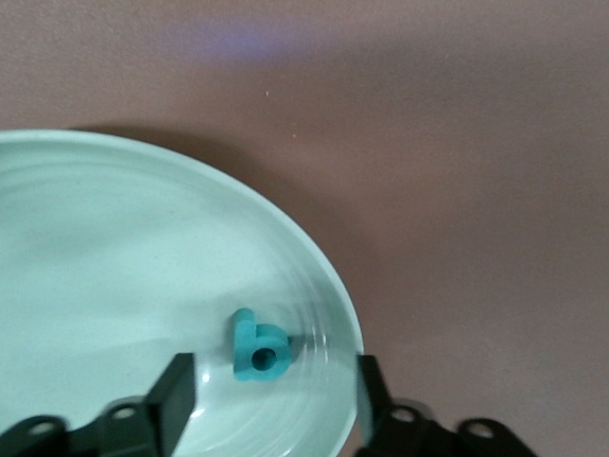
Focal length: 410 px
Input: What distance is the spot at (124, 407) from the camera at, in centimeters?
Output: 11.6 cm
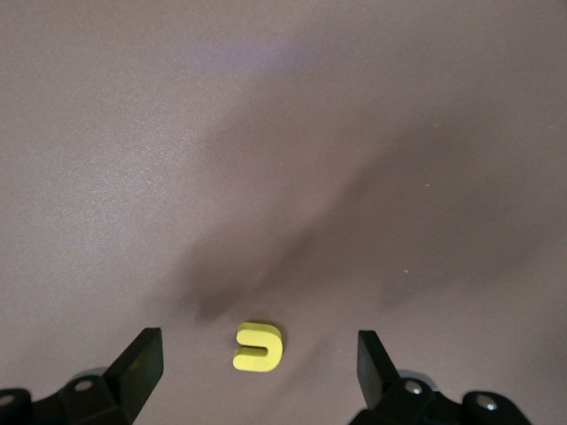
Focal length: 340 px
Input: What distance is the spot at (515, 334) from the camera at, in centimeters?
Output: 18.9 cm
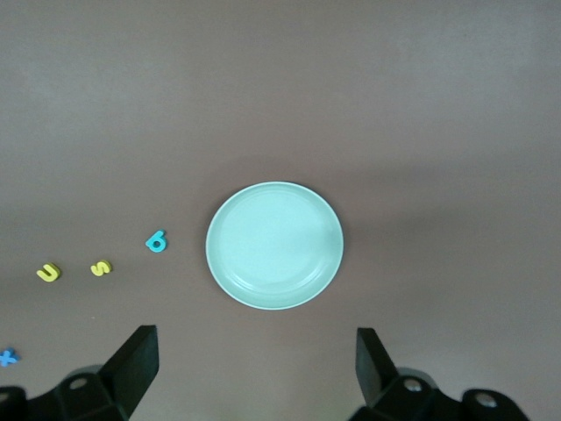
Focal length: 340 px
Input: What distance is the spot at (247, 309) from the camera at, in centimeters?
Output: 53.9 cm
